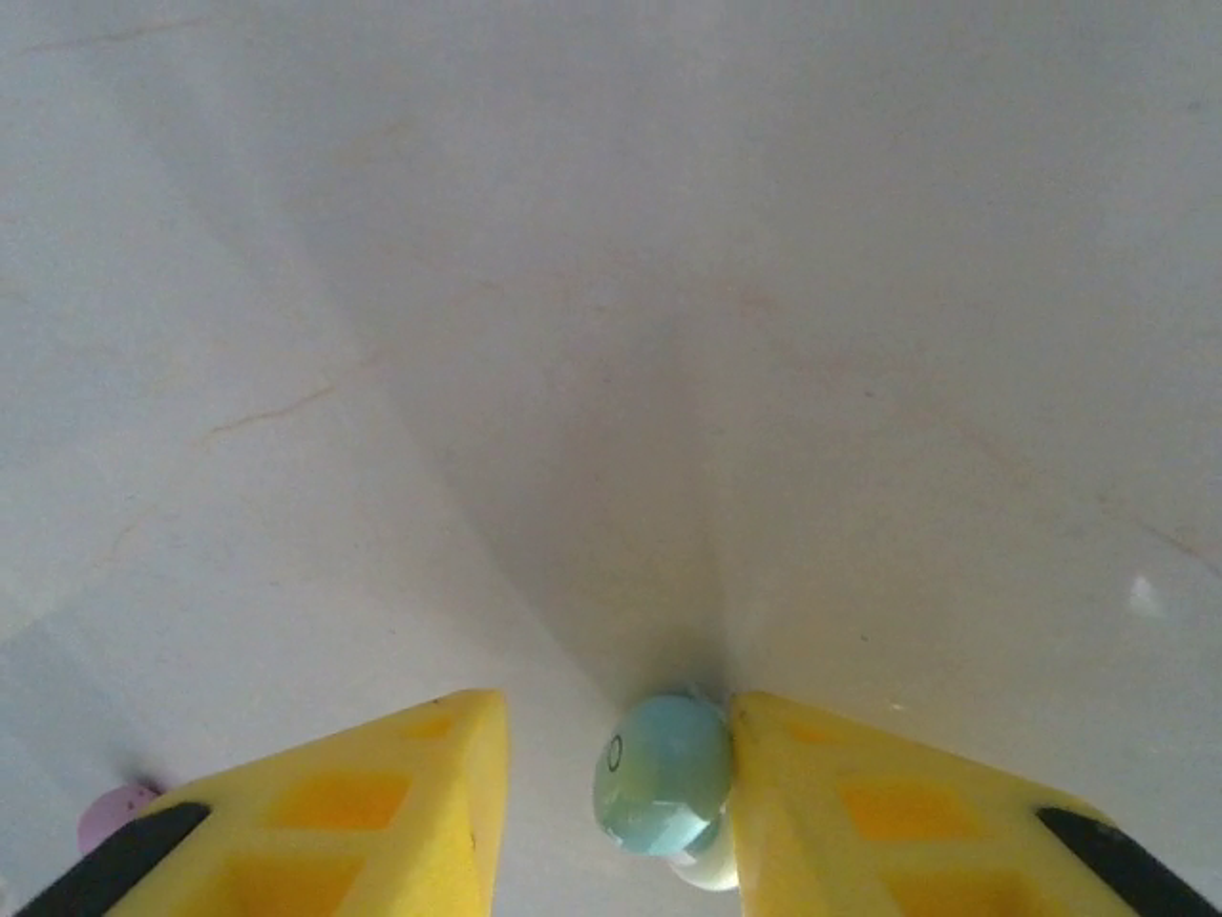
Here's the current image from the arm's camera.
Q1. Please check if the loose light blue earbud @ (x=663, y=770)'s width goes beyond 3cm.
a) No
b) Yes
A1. a

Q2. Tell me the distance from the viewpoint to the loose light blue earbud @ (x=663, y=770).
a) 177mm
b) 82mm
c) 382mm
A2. b

